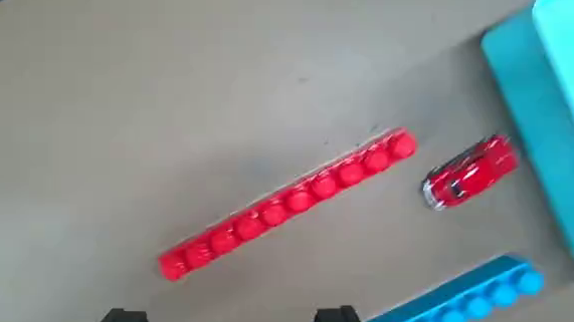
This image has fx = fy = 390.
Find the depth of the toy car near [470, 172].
About 43 cm.
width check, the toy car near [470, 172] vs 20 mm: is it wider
Yes.
